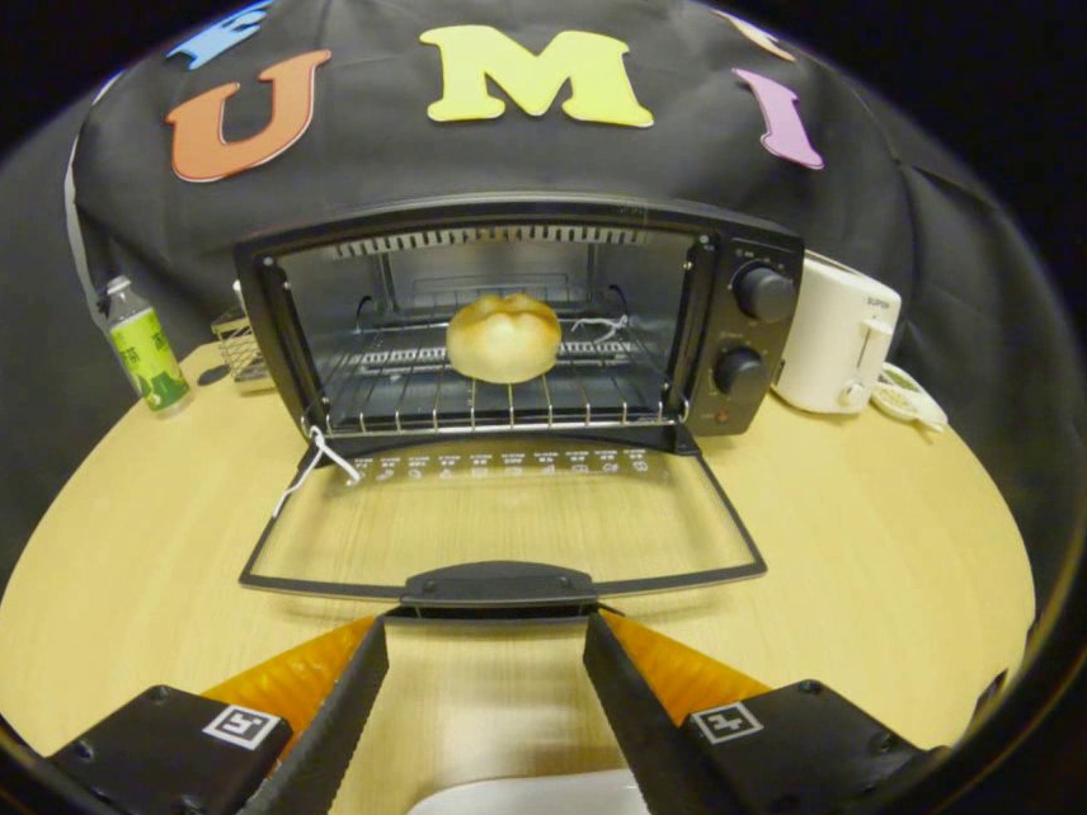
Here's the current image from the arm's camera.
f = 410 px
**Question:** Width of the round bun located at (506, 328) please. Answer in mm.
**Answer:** 65 mm

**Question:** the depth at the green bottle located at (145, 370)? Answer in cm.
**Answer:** 31 cm

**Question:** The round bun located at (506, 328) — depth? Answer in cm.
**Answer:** 21 cm

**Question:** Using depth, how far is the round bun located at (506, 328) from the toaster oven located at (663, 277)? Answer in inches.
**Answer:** 4 in

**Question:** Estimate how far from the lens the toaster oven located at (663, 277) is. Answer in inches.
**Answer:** 8 in

